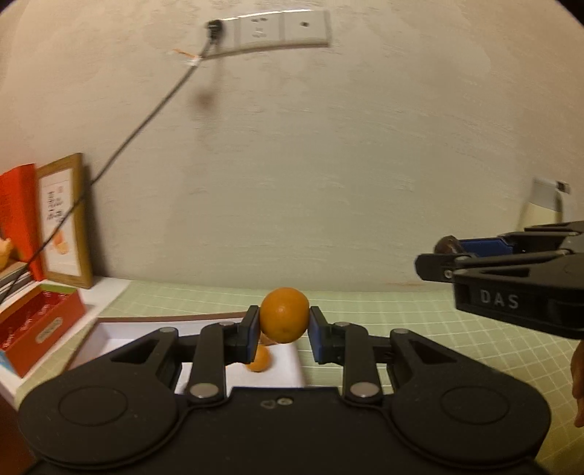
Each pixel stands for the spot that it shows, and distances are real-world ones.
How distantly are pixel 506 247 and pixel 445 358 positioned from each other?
0.132 metres

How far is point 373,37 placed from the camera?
0.388 m

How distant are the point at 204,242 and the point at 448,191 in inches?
20.85

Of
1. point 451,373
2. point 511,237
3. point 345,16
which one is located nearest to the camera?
point 451,373

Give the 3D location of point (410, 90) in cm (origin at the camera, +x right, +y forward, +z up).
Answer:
(23.5, 41.6, 30.0)

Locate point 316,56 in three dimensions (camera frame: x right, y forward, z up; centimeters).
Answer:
(5.6, 41.9, 36.0)

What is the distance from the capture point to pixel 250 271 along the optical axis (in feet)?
1.935

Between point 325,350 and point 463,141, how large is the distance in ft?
1.753

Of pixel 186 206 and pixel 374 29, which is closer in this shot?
pixel 374 29

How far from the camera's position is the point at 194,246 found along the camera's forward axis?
23.16 inches

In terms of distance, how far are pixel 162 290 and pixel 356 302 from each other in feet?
1.358

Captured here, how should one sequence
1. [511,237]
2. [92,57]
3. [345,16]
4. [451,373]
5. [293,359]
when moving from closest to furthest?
[451,373]
[511,237]
[293,359]
[345,16]
[92,57]

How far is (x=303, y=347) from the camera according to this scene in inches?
15.71

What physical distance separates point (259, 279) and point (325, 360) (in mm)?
495

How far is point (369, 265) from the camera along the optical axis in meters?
0.549

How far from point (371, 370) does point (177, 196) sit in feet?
1.865

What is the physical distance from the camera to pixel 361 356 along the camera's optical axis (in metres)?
0.079

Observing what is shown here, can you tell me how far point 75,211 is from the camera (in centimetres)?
53.2

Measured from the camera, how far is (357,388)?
0.201 feet

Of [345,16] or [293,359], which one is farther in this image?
[345,16]

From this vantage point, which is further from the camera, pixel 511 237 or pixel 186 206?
pixel 186 206

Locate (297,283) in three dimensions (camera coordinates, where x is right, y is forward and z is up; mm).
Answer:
(22, 584, -76)

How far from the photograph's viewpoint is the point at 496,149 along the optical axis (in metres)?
0.420
